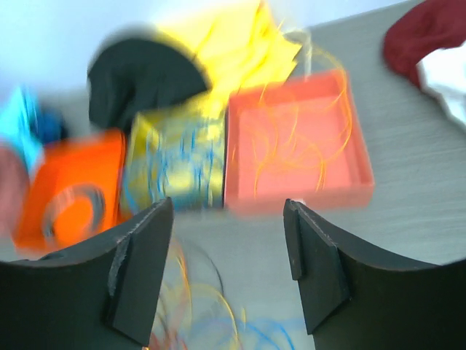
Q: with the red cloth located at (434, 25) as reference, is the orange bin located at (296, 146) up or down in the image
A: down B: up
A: A
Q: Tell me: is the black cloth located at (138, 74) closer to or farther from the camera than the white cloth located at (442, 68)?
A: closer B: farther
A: B
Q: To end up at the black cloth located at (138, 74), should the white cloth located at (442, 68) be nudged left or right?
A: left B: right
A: A
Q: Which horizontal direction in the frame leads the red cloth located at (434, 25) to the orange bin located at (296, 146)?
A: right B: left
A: B
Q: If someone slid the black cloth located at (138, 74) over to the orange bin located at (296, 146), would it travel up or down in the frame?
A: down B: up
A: A
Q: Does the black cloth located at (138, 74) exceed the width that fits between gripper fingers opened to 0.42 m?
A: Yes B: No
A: B
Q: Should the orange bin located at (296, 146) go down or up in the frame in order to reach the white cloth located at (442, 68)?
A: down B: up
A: B
